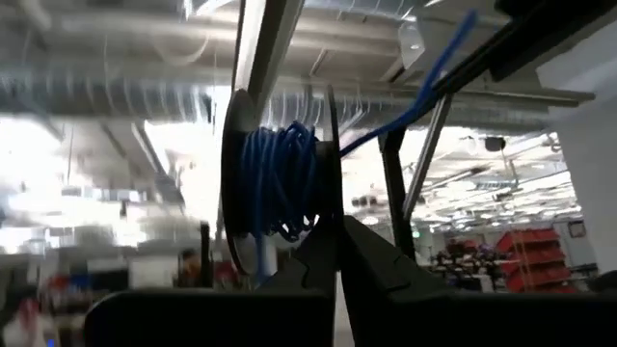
i need the depth for the surface at 323,104
Answer in a sentence. Answer: The depth is 2.70 m.
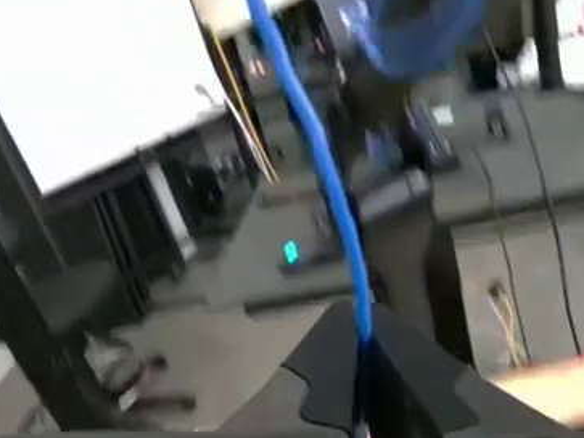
i need the depth for the surface at 155,290
Answer in a sentence. Answer: The depth is 3.11 m.
